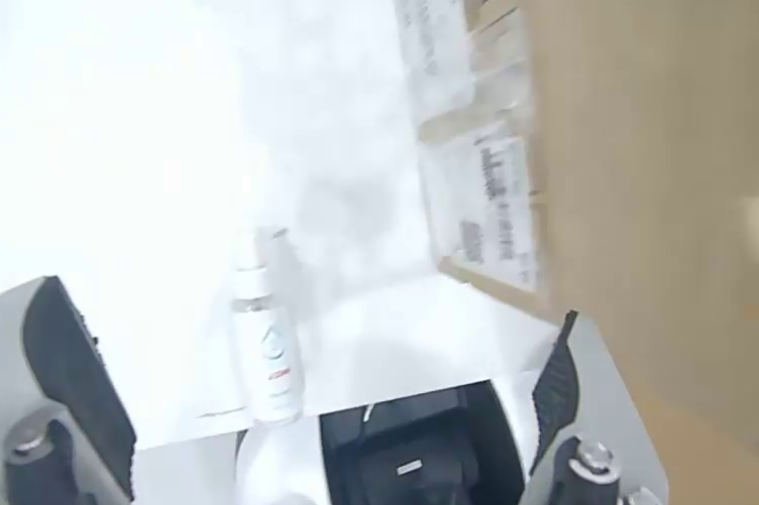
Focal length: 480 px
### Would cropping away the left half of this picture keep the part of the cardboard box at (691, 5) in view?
Yes

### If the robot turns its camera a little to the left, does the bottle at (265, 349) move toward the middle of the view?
Yes

